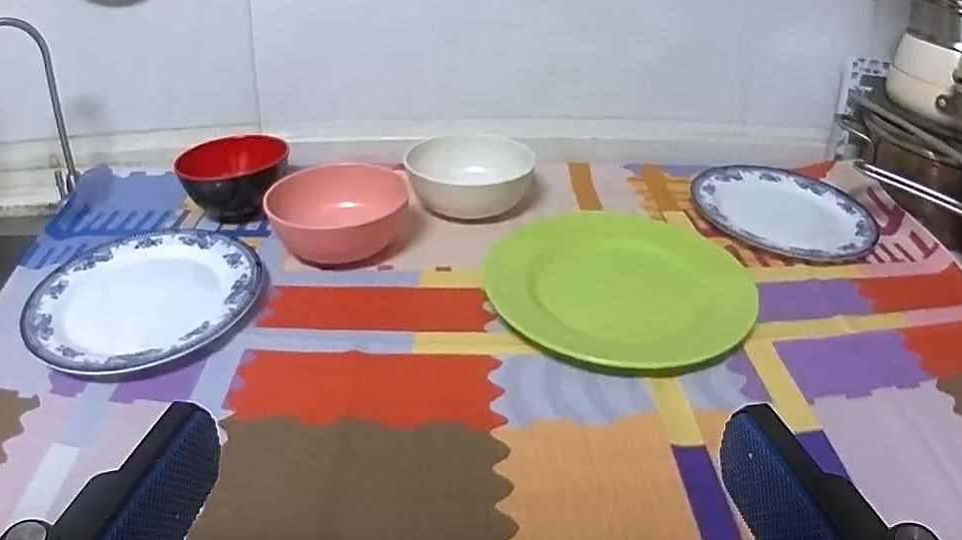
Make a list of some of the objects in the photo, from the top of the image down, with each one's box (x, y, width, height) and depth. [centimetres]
- white bowl: [404, 135, 131, 86], 62.0 cm
- red and black bowl: [174, 135, 115, 88], 51.2 cm
- pink bowl: [264, 164, 145, 103], 54.2 cm
- blue and white plate: [690, 165, 189, 98], 59.0 cm
- green plate: [482, 212, 276, 160], 46.4 cm
- blue and white plate: [20, 232, 245, 146], 43.8 cm

